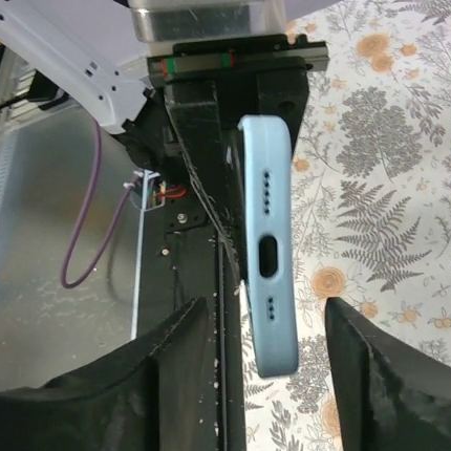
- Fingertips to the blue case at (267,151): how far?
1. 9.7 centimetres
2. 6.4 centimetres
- 2
